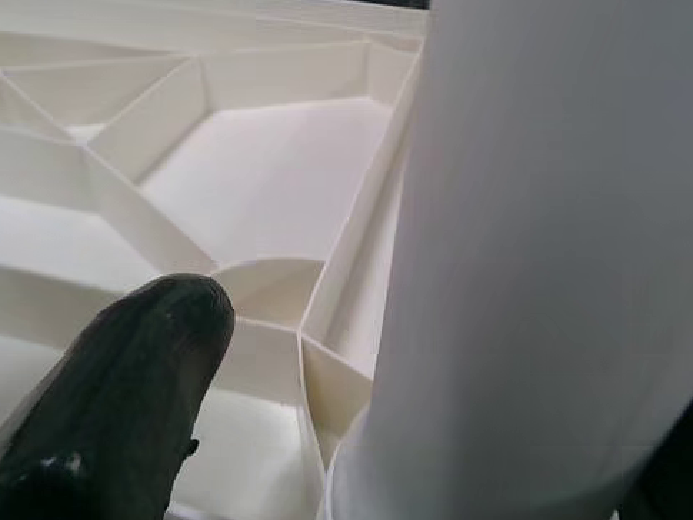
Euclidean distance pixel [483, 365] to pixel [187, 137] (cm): 26
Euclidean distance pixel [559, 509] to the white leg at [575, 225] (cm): 3
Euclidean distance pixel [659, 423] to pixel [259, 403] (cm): 10
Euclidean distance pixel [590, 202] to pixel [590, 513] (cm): 4
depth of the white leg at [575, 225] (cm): 5
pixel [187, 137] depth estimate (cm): 29
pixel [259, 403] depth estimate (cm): 15
